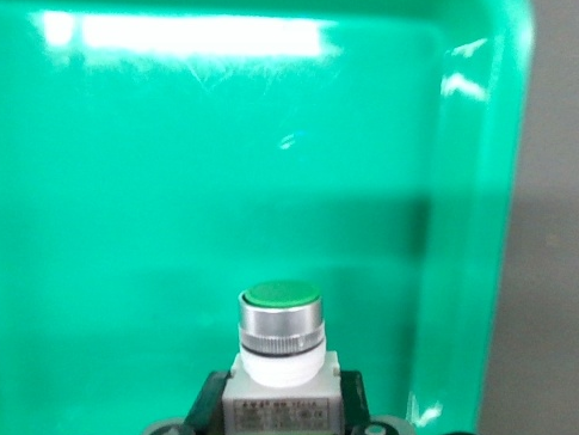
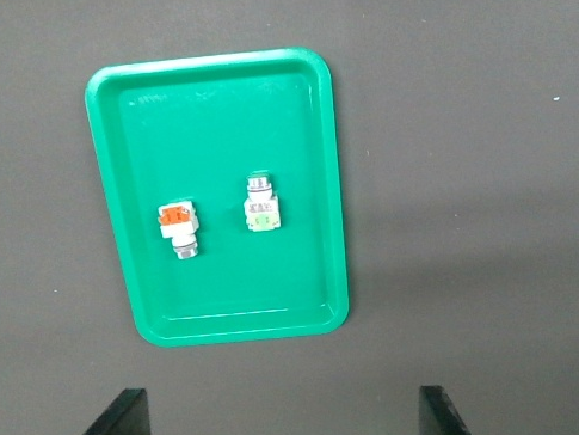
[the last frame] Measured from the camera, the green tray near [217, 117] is 54 centimeters away.
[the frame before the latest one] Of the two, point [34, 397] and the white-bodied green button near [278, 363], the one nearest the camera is the white-bodied green button near [278, 363].
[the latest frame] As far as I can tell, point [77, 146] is 55 centimeters from the camera.
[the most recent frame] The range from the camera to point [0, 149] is 56 centimeters.
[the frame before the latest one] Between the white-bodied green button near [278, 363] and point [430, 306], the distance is 10 centimeters.
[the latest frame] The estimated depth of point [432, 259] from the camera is 57 centimeters.
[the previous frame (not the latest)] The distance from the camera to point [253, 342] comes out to 14 centimeters.
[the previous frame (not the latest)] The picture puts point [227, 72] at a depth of 20 centimeters.
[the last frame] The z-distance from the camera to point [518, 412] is 62 centimeters.
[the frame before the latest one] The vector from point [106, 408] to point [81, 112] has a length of 15 centimeters.
